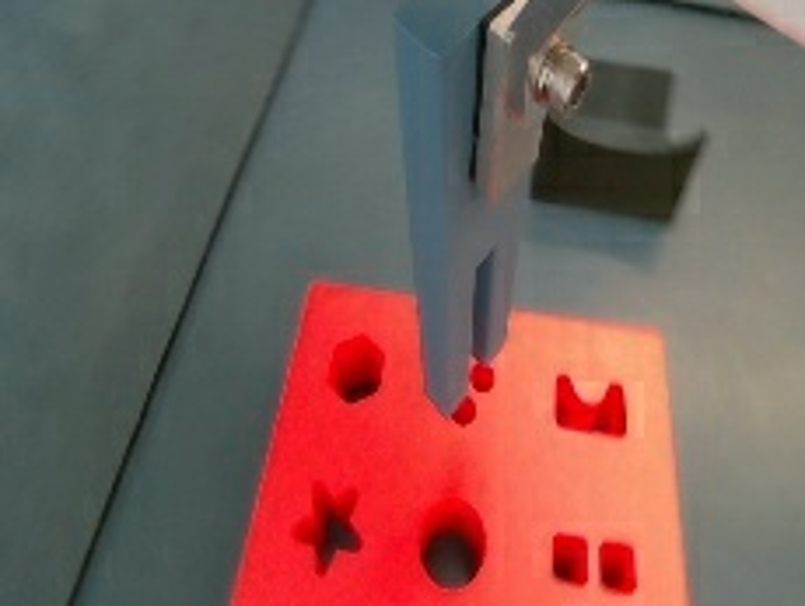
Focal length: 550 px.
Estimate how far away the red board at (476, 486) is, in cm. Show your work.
True size ~ 23.2 cm
Edge pixels: (260, 486), (677, 486)
Apparent size = 677 - 260 = 417 px
Depth = focal length * true size / apparent size = 550 * 23.2 / 417 = 30.6 cm
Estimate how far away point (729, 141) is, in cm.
49.7
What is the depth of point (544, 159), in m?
0.433
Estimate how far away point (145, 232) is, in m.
0.391
